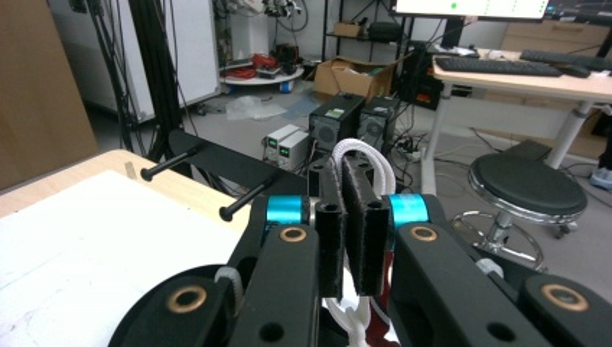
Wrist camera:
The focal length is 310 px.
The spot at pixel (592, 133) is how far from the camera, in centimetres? 195.5
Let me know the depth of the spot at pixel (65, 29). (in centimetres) 187.8
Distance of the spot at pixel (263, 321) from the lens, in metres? 0.047
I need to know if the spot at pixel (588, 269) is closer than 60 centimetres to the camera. no
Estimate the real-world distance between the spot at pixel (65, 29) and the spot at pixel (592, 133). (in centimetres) 330.6
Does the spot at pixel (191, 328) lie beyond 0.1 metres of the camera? no
